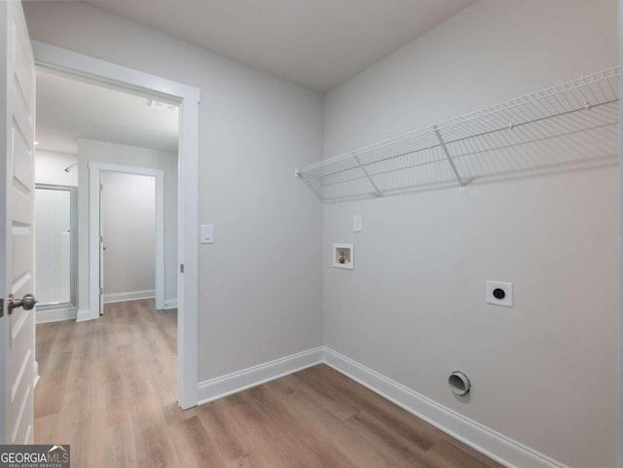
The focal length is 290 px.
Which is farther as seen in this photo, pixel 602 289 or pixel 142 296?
pixel 142 296

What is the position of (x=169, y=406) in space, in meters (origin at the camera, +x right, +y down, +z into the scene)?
(-0.93, 1.14, 1.94)

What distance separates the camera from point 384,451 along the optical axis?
1.54m

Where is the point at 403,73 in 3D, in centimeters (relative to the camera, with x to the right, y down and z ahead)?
(62, -108, 198)

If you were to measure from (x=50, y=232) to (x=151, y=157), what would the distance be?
1.75 meters

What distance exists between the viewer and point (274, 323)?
2.35m

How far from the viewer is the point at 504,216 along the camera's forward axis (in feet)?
4.88

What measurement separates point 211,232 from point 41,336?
9.62 feet

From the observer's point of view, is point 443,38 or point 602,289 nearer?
point 602,289

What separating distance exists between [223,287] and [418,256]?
4.43 feet

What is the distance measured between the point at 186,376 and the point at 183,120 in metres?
1.66

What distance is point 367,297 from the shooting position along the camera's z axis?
2242 mm

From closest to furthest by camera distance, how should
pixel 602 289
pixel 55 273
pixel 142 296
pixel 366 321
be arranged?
1. pixel 602 289
2. pixel 366 321
3. pixel 55 273
4. pixel 142 296

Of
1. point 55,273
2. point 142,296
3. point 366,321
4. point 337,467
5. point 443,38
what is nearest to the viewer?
point 337,467

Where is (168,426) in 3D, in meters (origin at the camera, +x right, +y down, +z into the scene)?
(-0.84, 1.14, 1.73)

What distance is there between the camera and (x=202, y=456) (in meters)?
1.50

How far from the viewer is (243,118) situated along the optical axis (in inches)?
86.2

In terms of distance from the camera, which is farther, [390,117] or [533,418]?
[390,117]

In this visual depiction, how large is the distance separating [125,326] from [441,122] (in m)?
4.12

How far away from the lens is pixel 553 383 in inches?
52.5

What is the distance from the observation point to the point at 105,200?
509 centimetres

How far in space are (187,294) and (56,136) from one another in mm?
3560

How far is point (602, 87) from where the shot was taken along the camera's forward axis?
48.1 inches
